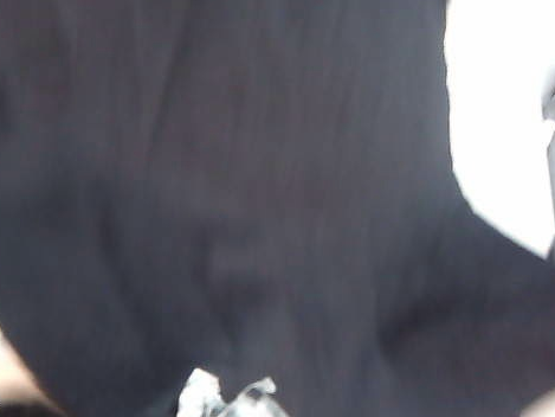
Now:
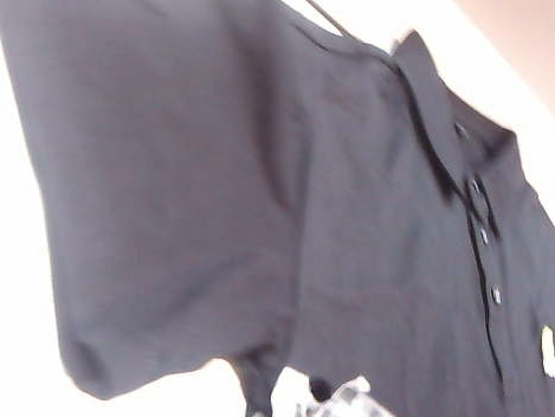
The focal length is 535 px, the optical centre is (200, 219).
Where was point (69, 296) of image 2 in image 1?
out of view
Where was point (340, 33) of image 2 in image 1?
out of view
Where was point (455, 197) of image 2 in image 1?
out of view
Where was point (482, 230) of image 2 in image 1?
out of view
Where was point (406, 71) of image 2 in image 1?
out of view
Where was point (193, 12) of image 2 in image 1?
out of view
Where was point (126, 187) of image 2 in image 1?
out of view
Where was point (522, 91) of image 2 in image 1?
out of view
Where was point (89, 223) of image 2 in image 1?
out of view
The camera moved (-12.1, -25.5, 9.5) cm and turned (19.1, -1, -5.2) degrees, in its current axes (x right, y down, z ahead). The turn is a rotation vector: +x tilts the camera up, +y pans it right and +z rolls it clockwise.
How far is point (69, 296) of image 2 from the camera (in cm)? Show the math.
In image 1: out of view, so can't triangulate
Depth by eye ≈ 16.1 cm
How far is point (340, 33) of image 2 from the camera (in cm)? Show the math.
In image 1: out of view, so can't triangulate
Depth by eye ≈ 34.2 cm
